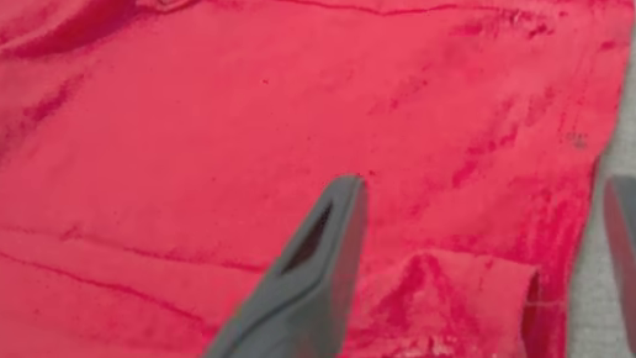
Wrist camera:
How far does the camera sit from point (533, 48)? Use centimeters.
21.5cm
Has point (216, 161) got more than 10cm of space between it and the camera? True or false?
true
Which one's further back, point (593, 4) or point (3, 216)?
point (3, 216)
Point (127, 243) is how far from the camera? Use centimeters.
22.4cm
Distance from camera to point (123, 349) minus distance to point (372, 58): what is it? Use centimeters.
-4.5cm
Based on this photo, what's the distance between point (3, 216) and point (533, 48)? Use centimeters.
20.6cm
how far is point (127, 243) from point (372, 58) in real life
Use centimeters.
11.0cm
